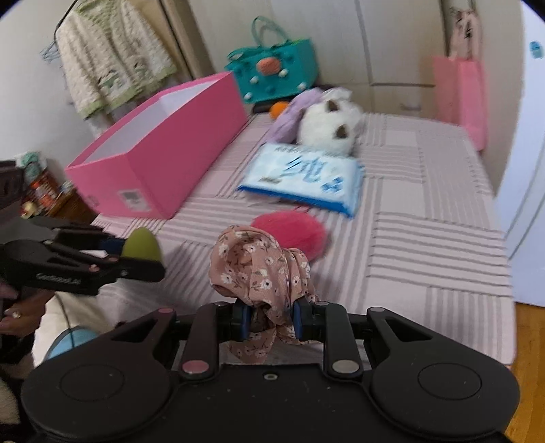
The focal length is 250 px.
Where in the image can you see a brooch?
I don't see a brooch.

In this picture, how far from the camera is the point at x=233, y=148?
407mm.

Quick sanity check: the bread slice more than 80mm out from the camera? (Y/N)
I don't see a bread slice.

